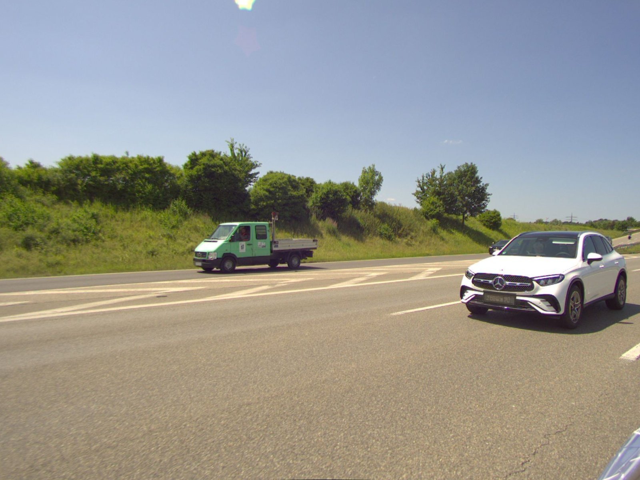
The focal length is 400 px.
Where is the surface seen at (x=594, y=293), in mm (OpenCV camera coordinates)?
(4988, 925, 7134)

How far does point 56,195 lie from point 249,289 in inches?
720

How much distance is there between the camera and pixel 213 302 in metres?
8.88

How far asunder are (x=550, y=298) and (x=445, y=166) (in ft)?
158

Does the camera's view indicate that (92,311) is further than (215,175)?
No

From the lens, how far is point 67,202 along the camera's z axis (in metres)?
23.2

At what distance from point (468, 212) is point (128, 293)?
4716 centimetres

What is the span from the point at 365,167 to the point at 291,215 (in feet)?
41.1

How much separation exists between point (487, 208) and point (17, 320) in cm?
5263

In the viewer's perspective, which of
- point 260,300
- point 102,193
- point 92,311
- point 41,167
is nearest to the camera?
point 92,311

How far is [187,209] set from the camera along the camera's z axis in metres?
26.8

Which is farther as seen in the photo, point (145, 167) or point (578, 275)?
point (145, 167)

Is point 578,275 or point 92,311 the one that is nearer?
point 578,275

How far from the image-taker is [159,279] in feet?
44.1

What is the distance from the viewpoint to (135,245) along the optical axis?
70.5ft

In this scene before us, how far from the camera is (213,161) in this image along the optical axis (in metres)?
28.2

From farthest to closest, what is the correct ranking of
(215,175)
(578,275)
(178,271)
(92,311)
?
(215,175) > (178,271) > (92,311) > (578,275)

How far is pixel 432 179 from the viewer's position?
51774 mm

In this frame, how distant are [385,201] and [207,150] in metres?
23.7

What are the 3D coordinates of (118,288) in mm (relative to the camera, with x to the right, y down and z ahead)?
(-5615, 1292, 11194)

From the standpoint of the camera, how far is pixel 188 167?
96.0 ft

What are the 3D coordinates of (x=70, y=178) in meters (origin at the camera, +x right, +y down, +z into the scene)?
(-14.78, -3.50, 23.81)

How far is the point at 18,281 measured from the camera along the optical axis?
12761mm
